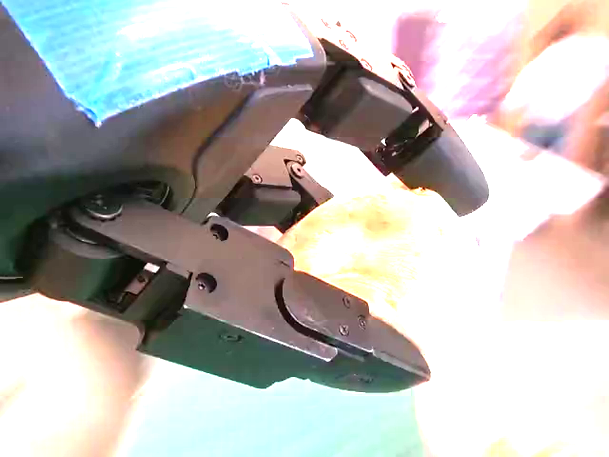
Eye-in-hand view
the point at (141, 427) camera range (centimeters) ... 33.3
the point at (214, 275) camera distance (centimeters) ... 7.0
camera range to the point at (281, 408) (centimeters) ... 35.3
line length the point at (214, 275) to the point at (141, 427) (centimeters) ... 33.8
